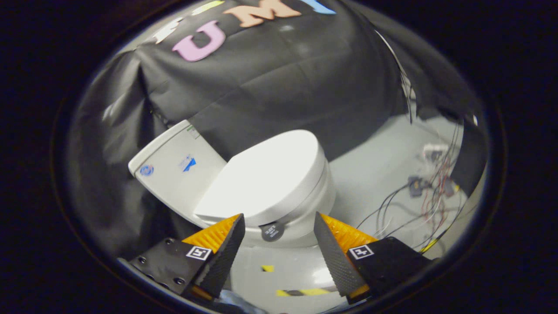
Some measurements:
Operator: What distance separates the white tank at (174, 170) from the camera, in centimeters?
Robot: About 41.1 centimeters from the camera.
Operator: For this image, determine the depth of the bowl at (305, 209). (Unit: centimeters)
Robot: 24.9 centimeters.
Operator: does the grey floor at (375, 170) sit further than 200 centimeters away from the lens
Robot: no
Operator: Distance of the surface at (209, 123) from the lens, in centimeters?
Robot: Roughly 71.3 centimeters from the viewpoint.
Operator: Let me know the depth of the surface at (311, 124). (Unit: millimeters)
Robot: Roughly 756 millimeters from the viewpoint.
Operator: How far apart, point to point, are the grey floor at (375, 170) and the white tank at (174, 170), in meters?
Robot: Somewhere around 0.920 meters.
